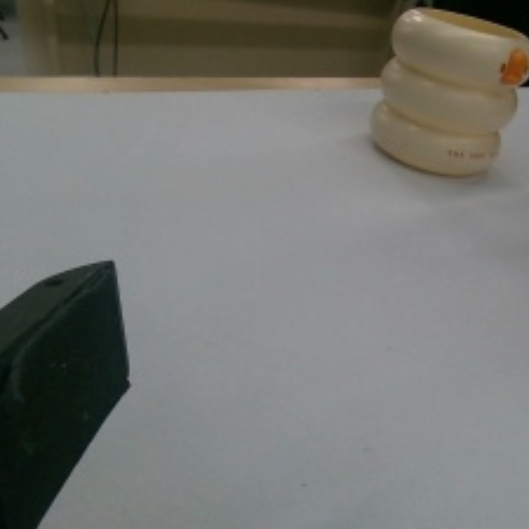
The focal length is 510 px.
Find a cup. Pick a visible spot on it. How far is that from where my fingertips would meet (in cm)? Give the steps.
Where the fingertips would meet: pixel (368, 299), depth ≈ 11.2 cm
Cup: pixel (447, 95), depth ≈ 34.0 cm
Ahead = object depth − fingertip depth = 34.0 − 11.2 = 22.8 cm
Right of the fingertips ≈ 7.5 cm
Down from the fingertips ≈ -12.3 cm
Straight-line distance = √(ahead² + right² + down²) = √(22.8² + 7.5² + (-12.3)²) = 27.0 cm
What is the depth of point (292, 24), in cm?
164.3
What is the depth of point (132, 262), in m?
0.224
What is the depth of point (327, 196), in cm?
31.4
